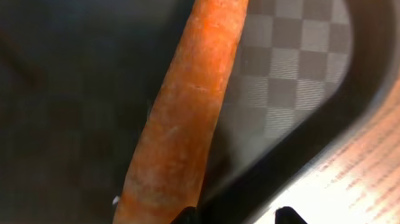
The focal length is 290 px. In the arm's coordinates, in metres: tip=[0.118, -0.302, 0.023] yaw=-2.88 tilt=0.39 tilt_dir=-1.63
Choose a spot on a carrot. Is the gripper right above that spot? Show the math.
Carrot: at (189, 110)
Spot straight below the gripper: (224, 194)
Gap right in the image ≈ -0.014 m
Gap up in the image ≈ 0.036 m
Image right, in the arm's axes = (cos(yaw), sin(yaw)) = (cos(-2.88), sin(-2.88)) = (-0.966, -0.259)
Image up, in the arm's axes = (-sin(yaw), cos(yaw)) = (0.259, -0.966)
Move = gap right · image right + gap up · image up = -0.014 · (-0.966, -0.259) + 0.036 · (0.259, -0.966) = (0.023, -0.031) m
Target = tip + move = (0.118, -0.302) + (0.023, -0.031) = (0.141, -0.333) m
Length of the move = √(0.023² + (-0.031)²) = 0.039 m
Lined up (within 0.02 m)? 0.039 ≥ 0.02, so no
